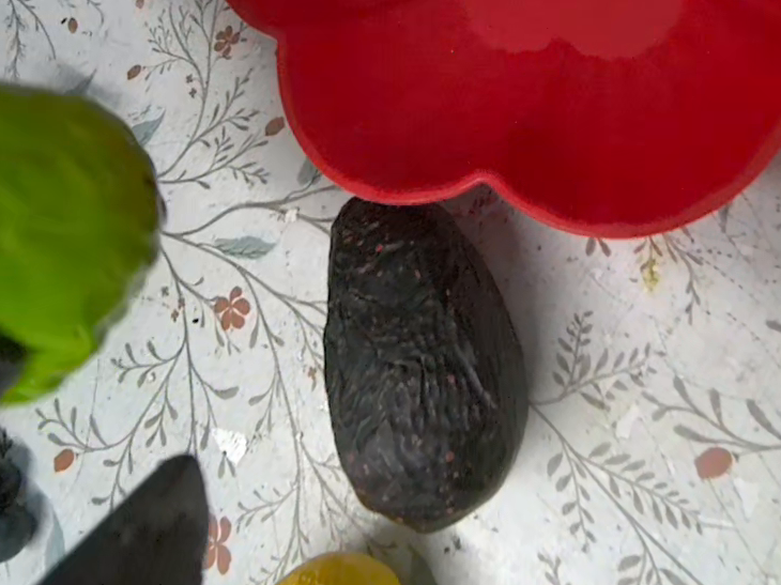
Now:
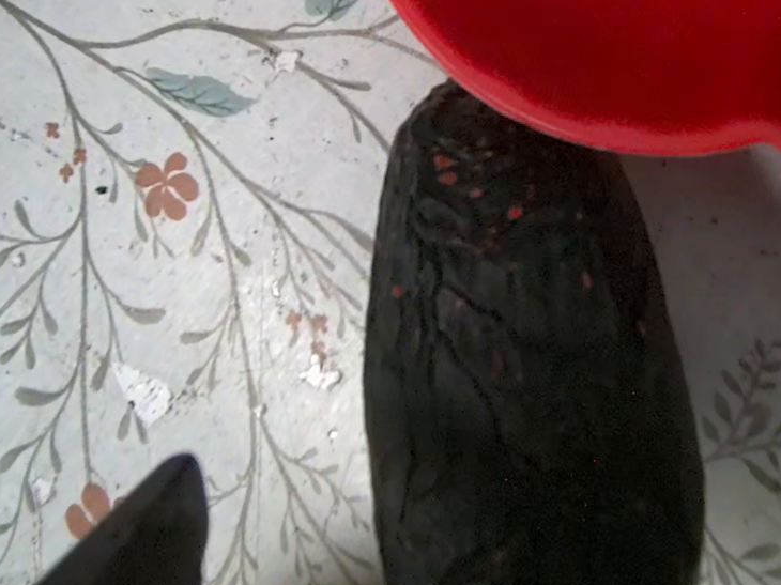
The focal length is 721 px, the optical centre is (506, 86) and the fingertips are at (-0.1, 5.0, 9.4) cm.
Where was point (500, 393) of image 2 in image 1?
[377, 339]
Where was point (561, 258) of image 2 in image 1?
[402, 265]
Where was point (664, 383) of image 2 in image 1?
[463, 318]
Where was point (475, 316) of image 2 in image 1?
[363, 302]
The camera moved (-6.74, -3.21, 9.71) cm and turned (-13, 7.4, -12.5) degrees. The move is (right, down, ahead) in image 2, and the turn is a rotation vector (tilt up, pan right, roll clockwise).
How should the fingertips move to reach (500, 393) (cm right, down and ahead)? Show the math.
Same point in image 1: (377, 339)
Lens distortion: small
Corrected for the turn = (377, 339) rotated by (13, -7.4, 12.5) degrees = (253, 130)
Parallax in y = 130 - 393 = -263 px
Pixels from centre = 130 - 86 = 44 px
Depth = (focal length * move down - pixels from centre * move ahead) / parallax = (721 * (-3.21) - 44 * 9.71) / (-263) = (-2314.41 - 427.24) / (-263) = -2741.65 / (-263) = 10.4 cm
Right of the camera: about -0.1 cm
Down from the camera: about 4.2 cm
From the fingertips = (right, down, depth) - fingertips = (-0.1, 4.2, 10.4) - (-0.1, 5.0, 9.4) = (0.0, -0.8, 1.0) cm
If I closed now, would that point be between the fingertips? maybe
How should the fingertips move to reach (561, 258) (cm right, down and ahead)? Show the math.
Same point in image 1: (402, 265)
Lens distortion: small
Corrected for the turn = (402, 265) rotated by (13, -7.4, 12.5) degrees = (290, 65)
Parallax in x = 290 - 561 = -271 px
Pixels from centre = 290 - 506 = -216 px
Depth = (focal length * move right - pixels from centre * move ahead) / parallax = (721 * (-6.74) - (-216) * 9.71) / (-271) = (-4859.54 - (-2097.36)) / (-271) = -2762.18 / (-271) = 10.2 cm
Right of the camera = (x - centre x) * depth / focal length = (561 - 506) * 10.2 / 721 = 0.8 cm
Down from the camera = (y - centre y) * depth / focal length = (258 - 86) * 10.2 / 721 = 2.4 cm
From the fingertips = (right, down, depth) - fingertips = (0.8, 2.4, 10.2) - (-0.1, 5.0, 9.4) = (0.9, -2.6, 0.8) cm
If I closed now, would that point be between the fingertips? no
